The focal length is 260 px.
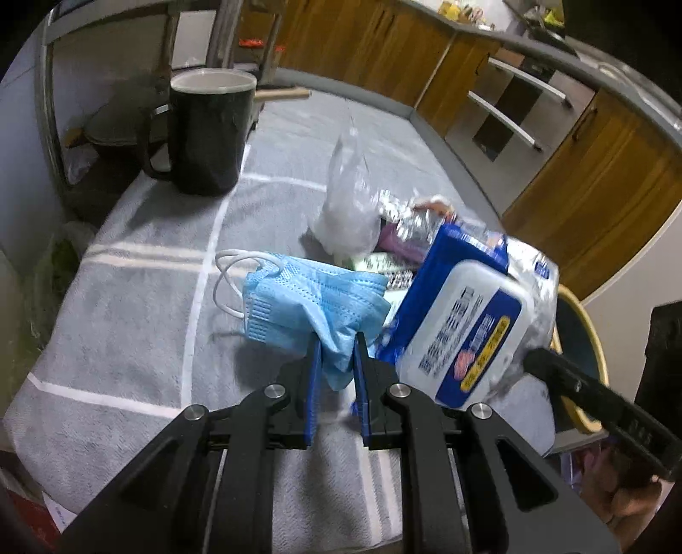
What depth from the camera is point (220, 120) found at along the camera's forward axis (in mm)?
170

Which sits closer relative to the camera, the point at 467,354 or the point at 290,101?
the point at 467,354

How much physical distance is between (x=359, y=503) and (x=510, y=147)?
1.036 metres

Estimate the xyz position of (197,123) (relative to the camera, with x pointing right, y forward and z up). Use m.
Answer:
(-0.114, 0.163, 0.127)

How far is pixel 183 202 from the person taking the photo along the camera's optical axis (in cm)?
21.3

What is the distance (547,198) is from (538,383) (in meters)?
0.623

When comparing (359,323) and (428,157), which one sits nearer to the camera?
(359,323)

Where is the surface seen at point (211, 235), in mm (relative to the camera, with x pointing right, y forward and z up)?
(-109, 206, 38)

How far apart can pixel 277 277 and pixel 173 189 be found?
0.185 metres

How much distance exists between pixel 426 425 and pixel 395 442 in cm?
1.1

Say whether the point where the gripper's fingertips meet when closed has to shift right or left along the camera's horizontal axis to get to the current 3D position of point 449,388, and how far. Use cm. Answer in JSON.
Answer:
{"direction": "right", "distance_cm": 6.3}

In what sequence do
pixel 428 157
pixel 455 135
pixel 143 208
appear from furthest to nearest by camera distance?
pixel 428 157 > pixel 455 135 > pixel 143 208

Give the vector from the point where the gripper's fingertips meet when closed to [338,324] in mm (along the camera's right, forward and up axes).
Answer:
(0, -17, 15)

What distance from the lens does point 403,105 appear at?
1351mm

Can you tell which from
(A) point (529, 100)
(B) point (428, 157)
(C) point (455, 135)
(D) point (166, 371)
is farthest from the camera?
(B) point (428, 157)

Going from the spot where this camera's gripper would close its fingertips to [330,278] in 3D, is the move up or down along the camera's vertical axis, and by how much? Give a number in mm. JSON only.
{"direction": "up", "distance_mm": 35}

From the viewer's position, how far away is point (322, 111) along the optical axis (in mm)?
1059

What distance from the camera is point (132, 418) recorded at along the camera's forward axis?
108 mm

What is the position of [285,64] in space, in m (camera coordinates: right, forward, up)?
(-0.297, 1.093, 1.218)

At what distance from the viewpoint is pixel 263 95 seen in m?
0.467

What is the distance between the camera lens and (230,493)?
39 millimetres

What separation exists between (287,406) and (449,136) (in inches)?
52.85

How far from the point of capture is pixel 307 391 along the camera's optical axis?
8.1cm

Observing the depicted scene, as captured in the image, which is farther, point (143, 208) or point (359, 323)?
point (143, 208)

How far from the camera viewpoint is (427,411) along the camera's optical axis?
0.067 metres

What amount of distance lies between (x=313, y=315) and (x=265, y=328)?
0.027 metres

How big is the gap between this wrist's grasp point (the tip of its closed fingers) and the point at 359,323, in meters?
0.024
